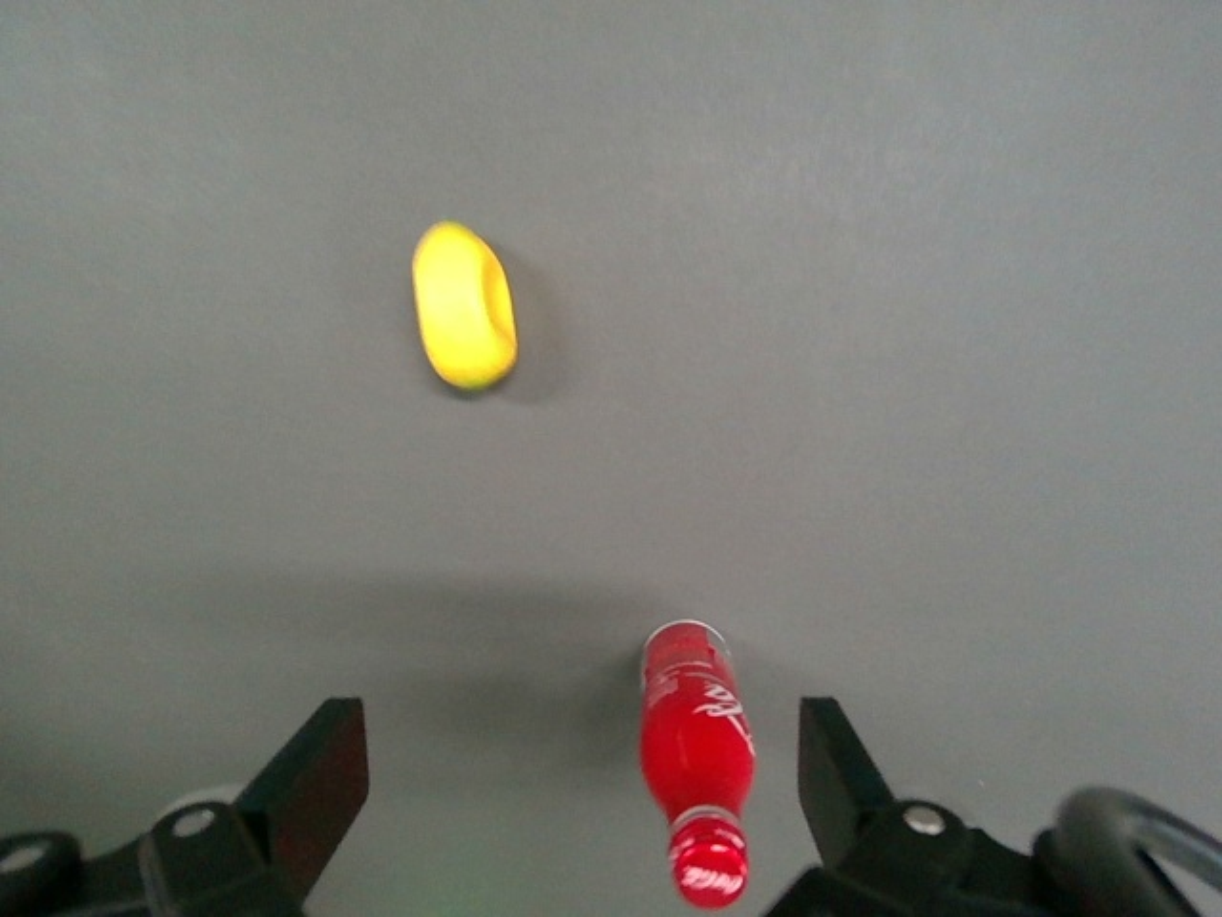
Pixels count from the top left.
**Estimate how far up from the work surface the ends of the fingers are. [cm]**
Approx. 26.7 centimetres

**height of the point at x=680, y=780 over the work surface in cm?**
Approx. 15.0 centimetres

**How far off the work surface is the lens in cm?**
Approx. 41.3 centimetres

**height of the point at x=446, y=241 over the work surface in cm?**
Approx. 4.3 centimetres

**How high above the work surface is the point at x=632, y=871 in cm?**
Approx. 0.0 centimetres

